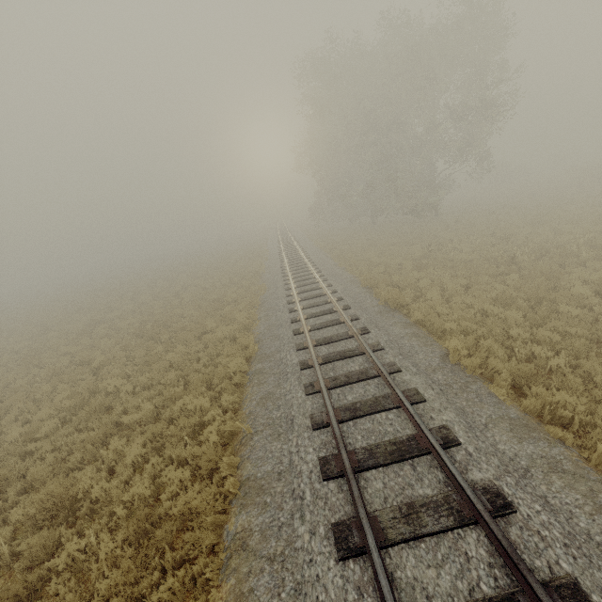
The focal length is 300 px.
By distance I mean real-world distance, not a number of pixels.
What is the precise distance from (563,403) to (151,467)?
8.88m

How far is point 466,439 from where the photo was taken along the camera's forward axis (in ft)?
17.5

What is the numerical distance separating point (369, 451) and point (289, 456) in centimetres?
162

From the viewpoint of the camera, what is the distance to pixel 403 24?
24281 mm

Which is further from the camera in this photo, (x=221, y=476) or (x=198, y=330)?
(x=198, y=330)

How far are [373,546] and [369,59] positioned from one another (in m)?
34.5

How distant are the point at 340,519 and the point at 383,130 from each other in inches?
1122

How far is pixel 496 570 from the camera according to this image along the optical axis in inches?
140

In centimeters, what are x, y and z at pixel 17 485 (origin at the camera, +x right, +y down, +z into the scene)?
(-683, 445, 725)

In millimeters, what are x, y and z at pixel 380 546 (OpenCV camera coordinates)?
(1061, 3272, 4020)

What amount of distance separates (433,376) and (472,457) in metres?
2.53

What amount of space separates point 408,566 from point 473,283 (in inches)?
463

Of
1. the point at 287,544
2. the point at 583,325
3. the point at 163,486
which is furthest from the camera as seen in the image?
the point at 583,325

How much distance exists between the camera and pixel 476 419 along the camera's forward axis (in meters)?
5.87

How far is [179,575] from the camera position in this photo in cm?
451

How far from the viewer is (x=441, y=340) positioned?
963 cm

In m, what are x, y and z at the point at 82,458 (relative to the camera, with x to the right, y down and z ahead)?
(-5.79, 4.17, 7.96)

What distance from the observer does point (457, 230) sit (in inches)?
881

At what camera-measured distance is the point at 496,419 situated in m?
5.77

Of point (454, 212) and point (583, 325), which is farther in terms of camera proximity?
point (454, 212)

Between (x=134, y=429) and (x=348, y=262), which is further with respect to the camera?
(x=348, y=262)

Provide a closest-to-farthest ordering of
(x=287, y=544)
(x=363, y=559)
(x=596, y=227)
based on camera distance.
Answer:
(x=363, y=559) → (x=287, y=544) → (x=596, y=227)
